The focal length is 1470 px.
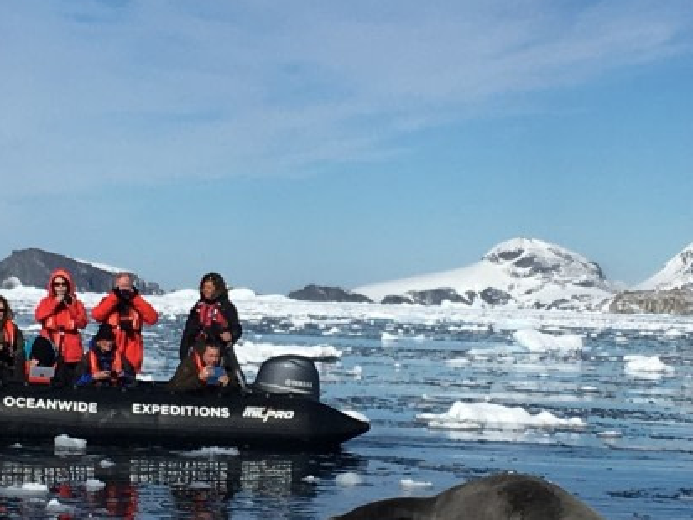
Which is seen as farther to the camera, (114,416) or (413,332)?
(413,332)

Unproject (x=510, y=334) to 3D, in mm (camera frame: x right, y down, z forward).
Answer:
(7215, 3289, 64600)

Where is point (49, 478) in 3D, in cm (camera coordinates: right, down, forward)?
(-276, 204, 1363)

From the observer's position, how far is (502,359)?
39380mm

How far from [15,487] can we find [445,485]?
13.0 feet

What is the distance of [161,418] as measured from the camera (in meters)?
16.3

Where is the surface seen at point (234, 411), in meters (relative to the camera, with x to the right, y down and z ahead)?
(-1.27, 1.71, 16.54)

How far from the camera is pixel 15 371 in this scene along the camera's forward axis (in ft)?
55.3

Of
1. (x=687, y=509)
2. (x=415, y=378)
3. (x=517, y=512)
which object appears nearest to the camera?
(x=517, y=512)

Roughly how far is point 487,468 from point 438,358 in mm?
23760

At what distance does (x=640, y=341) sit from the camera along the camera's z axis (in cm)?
6221

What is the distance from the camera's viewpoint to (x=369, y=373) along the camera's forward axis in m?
30.9

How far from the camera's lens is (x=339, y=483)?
46.4 feet

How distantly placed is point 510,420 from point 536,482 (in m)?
11.7

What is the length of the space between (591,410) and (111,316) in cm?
909

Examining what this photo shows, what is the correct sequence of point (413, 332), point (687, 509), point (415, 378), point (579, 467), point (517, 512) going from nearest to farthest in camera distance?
point (517, 512)
point (687, 509)
point (579, 467)
point (415, 378)
point (413, 332)

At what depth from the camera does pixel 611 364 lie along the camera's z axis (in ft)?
130

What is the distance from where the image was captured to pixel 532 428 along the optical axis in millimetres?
19689

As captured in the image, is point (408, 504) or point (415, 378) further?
point (415, 378)

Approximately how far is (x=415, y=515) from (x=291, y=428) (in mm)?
7720

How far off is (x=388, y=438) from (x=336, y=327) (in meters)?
45.7

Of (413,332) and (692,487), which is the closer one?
(692,487)

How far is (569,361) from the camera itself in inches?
1576
